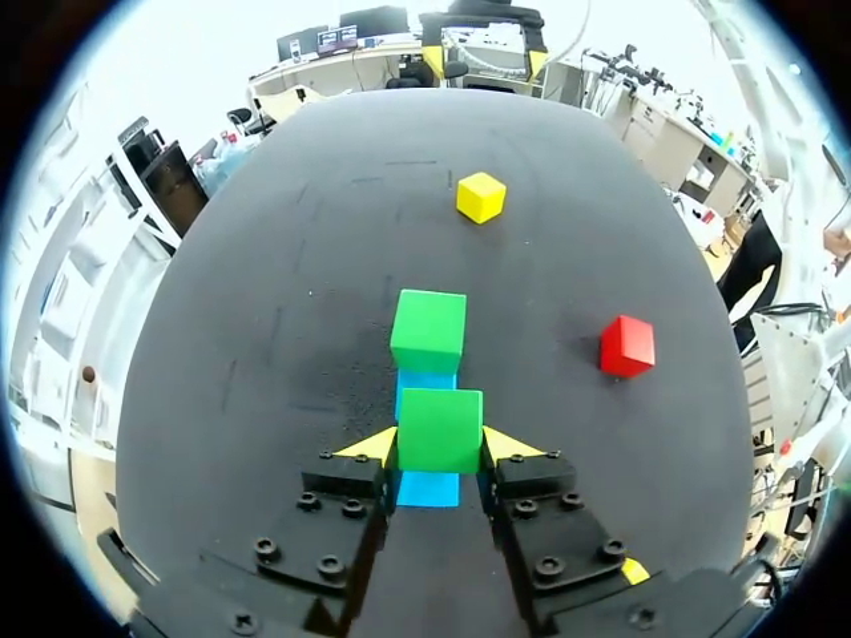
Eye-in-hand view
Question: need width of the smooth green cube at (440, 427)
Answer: 3.0 centimetres.

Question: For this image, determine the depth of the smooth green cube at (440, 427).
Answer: 9.1 centimetres.

